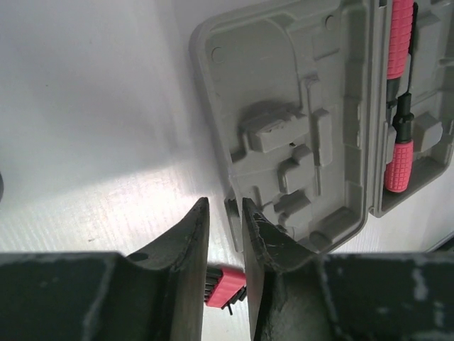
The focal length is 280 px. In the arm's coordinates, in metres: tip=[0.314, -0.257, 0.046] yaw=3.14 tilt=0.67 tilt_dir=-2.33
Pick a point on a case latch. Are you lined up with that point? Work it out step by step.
Case latch: pixel (233, 210)
Spot straight below the gripper: (198, 180)
Gap right in the image ≈ 0.023 m
Gap up in the image ≈ -0.026 m
Image right, in the arm's axes = (cos(yaw), sin(yaw)) = (cos(3.14), sin(3.14)) = (-1.000, 0.002)
Image up, in the arm's axes = (-sin(yaw), cos(yaw)) = (-0.002, -1.000)
Move = gap right × image right + gap up × image up = 0.023 × (-1.000, 0.002) + (-0.026) × (-0.002, -1.000) = (-0.023, 0.026) m
New position = tip + move = (0.314, -0.257) + (-0.023, 0.026) = (0.291, -0.231) m
Distance to move = √((-0.023)² + 0.026²) = 0.035 m
Lined up (within 0.02 m)? 0.035 ≥ 0.02, so no
